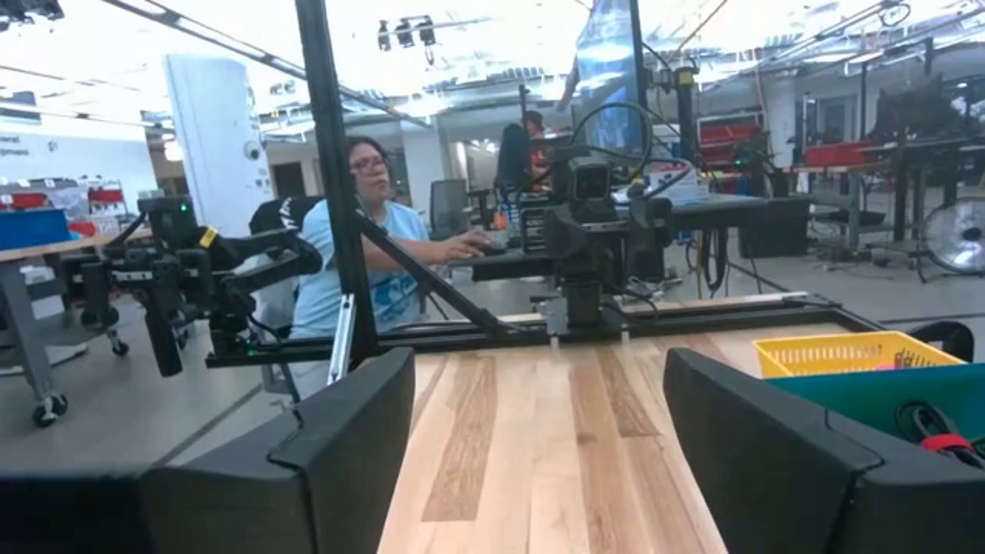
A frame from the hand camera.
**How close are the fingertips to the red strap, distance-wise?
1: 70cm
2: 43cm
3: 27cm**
2

